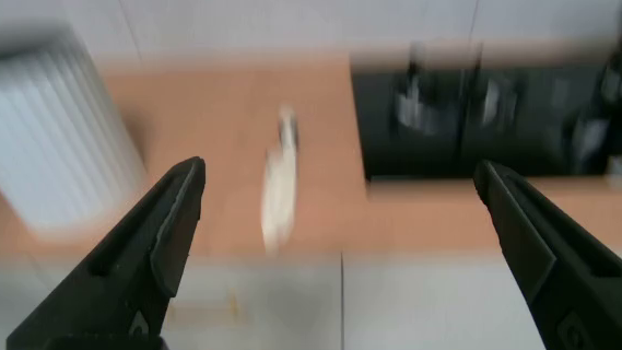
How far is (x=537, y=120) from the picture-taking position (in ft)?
1.835

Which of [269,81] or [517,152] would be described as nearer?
[517,152]

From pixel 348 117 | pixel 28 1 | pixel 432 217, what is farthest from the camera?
pixel 28 1

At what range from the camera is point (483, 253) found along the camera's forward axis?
1.312 ft

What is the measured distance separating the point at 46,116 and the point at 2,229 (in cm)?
19.0

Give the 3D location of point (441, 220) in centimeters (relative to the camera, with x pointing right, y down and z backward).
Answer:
(15.7, 5.4, -42.7)

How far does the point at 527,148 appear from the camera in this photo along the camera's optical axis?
0.511 metres

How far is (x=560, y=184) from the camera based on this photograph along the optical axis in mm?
453

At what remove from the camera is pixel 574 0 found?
0.835 meters

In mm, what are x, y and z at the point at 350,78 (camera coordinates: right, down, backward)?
(77, -190, -700)

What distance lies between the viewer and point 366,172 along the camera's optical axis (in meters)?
0.492

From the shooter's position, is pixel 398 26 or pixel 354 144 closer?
pixel 354 144

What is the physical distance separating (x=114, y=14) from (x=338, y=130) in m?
0.657

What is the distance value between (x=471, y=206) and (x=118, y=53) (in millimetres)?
868

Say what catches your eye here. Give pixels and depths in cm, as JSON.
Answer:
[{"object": "knife", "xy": [280, 184], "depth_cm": 46.7}, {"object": "holder", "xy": [49, 124], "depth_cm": 37.7}]

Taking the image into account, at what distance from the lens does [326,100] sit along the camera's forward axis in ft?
2.103

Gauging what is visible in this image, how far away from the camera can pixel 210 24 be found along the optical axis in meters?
0.856

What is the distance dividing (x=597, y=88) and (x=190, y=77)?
30.17 inches
